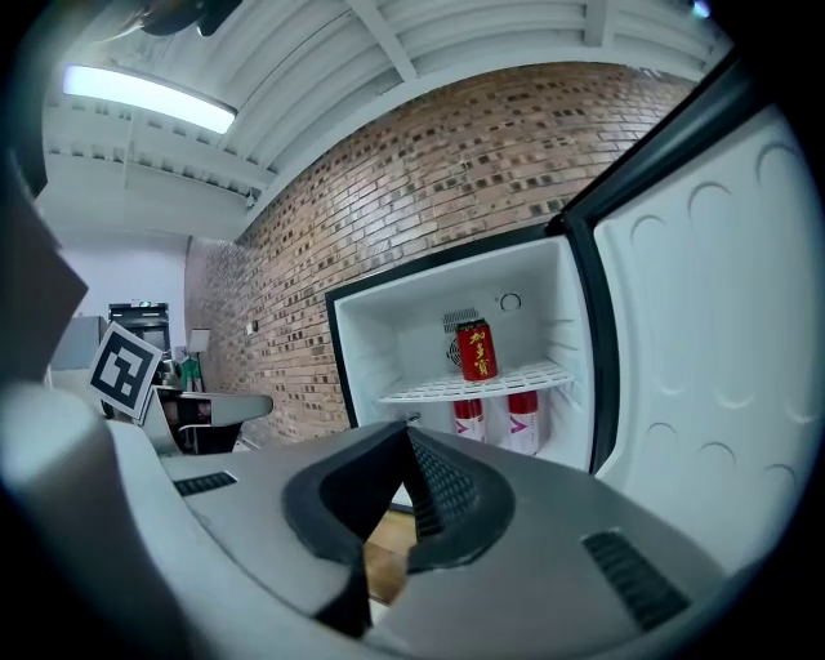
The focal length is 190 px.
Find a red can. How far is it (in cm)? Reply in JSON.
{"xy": [477, 351], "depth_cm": 33.3}
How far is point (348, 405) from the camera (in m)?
0.345
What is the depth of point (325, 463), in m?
0.060
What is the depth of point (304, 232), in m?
1.089
